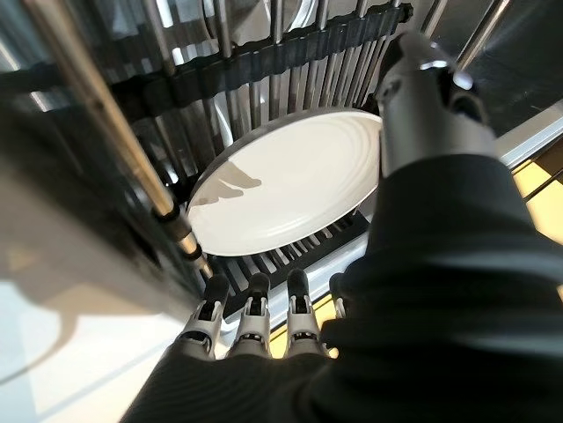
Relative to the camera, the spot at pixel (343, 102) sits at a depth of 23.3 centimeters.
